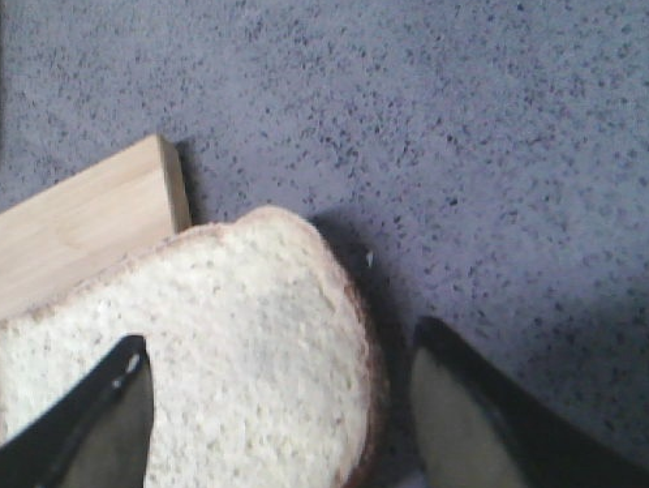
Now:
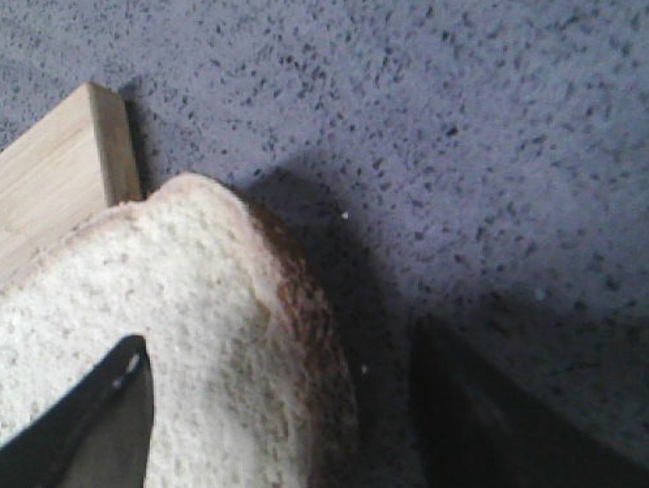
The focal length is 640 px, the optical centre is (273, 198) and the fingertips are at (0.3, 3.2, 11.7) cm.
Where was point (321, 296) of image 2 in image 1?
[365, 301]
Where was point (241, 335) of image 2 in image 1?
[313, 320]
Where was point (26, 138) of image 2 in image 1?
[90, 173]
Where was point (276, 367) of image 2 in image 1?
[341, 341]
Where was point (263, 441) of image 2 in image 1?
[331, 391]
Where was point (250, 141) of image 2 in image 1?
[293, 195]
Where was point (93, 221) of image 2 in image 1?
[183, 235]
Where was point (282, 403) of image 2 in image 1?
[346, 365]
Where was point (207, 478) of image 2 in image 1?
[284, 418]
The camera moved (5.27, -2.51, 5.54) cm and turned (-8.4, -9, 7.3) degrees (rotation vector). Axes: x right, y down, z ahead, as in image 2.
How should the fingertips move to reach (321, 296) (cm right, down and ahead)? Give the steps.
In image 1: (365, 301)
Lens distortion: small
With the camera's turn undone = (365, 301) rotated by (8.4, 9, -7.3) degrees = (476, 189)
Parallax in x = 476 - 321 = 155 px
Pixels from centre = 476 - 273 = 203 px
Depth = (focal length × move right - pixels from centre × move ahead) / parallax = (640 × 5.27 - 203 × 5.54) / 155 = (3372.8 - 1124.62) / 155 = 2248.18 / 155 = 14.5 cm
Right of the camera = (x - centre x) × depth / focal length = (321 - 273) × 14.5 / 640 = 1.1 cm
Down from the camera = (y - centre y) × depth / focal length = (296 - 198) × 14.5 / 640 = 2.2 cm
Offset = (right, down, depth) - fingertips = (1.1, 2.2, 14.5) - (0.3, 3.2, 11.7) = (0.8, -1.0, 2.8) cm
Between the fingers? no
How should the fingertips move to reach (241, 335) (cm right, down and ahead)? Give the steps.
In image 1: (313, 320)
Lens distortion: small
With the camera's turn undone = (313, 320) rotated by (8.4, 9, -7.3) degrees = (424, 214)
Parallax in x = 424 - 241 = 183 px
Pixels from centre = 424 - 273 = 151 px
Depth = (focal length × move right - pixels from centre × move ahead) / parallax = (640 × 5.27 - 151 × 5.54) / 183 = (3372.8 - 836.54) / 183 = 2536.26 / 183 = 13.9 cm
Right of the camera = (x - centre x) × depth / focal length = (241 - 273) × 13.9 / 640 = -0.7 cm
Down from the camera = (y - centre y) × depth / focal length = (335 - 198) × 13.9 / 640 = 3.0 cm
Offset = (right, down, depth) - fingertips = (-0.7, 3.0, 13.9) - (0.3, 3.2, 11.7) = (-1.0, -0.2, 2.2) cm
Between the fingers? no
